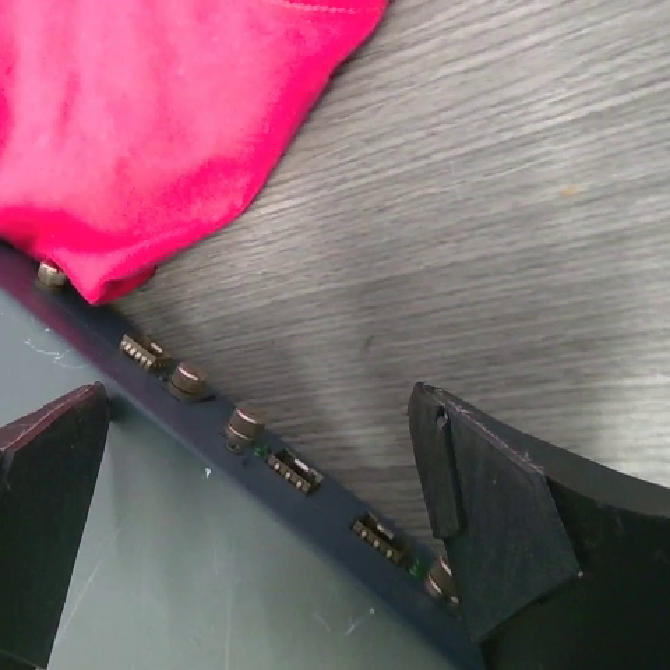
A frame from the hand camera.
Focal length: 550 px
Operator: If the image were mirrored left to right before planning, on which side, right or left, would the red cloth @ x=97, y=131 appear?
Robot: right
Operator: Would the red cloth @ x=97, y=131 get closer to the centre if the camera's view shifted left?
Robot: yes
